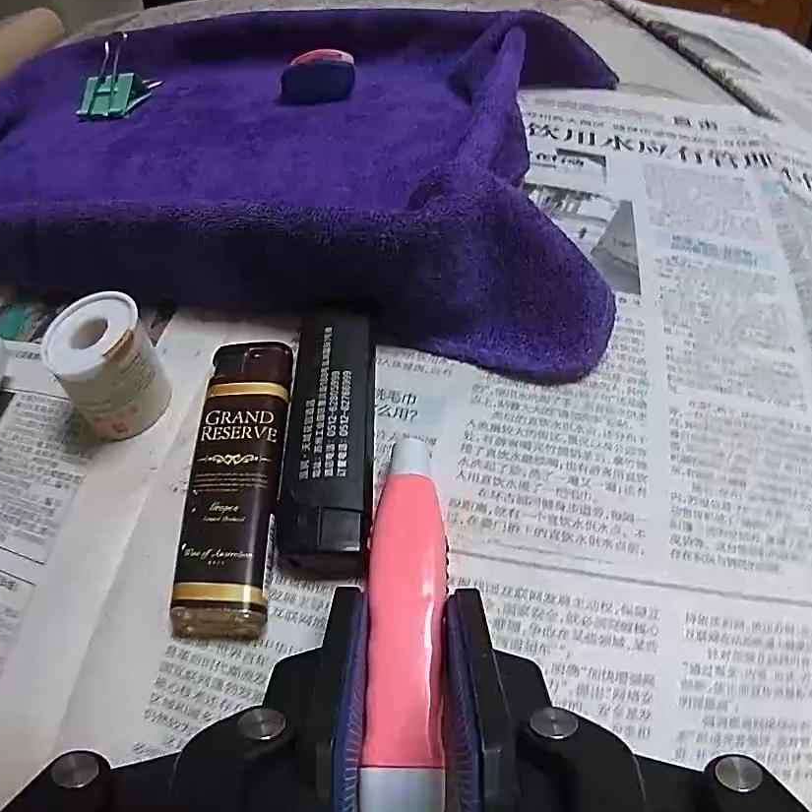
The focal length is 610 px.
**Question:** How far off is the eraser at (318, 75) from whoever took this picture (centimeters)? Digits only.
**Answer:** 24.7

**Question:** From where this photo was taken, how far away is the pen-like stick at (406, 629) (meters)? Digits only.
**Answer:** 0.111

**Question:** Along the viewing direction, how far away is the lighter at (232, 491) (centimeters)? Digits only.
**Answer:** 13.7

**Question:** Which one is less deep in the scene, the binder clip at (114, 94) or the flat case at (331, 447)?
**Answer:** flat case

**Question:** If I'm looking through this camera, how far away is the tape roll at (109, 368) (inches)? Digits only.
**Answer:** 5.4

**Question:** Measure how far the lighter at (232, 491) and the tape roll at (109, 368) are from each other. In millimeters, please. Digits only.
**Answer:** 45

